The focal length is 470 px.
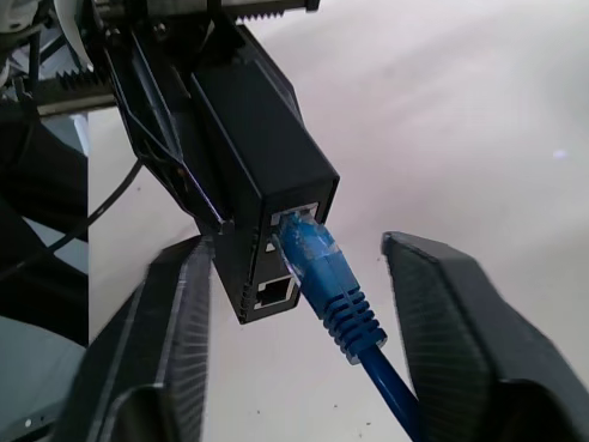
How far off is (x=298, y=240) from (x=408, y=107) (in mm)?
214

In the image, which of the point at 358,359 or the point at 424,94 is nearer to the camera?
the point at 358,359

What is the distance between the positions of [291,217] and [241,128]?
0.076 feet

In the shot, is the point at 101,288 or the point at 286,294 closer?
the point at 286,294

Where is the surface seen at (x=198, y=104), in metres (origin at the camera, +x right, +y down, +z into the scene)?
(-0.024, -0.028, 0.114)

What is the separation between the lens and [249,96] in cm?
11.4

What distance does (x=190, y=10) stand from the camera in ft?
0.44

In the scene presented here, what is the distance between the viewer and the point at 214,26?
0.456ft

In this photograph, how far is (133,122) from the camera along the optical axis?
0.12 metres

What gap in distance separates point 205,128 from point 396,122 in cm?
20.1

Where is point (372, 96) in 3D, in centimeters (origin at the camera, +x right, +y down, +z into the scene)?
(5.1, -8.1, 31.3)

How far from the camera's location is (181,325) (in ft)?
0.22

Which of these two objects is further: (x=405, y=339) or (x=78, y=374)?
(x=405, y=339)

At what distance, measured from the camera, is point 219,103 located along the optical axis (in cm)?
11.0

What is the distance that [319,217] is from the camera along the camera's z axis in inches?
4.44

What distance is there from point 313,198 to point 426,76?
8.96 inches

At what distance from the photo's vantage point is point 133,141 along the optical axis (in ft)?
0.41
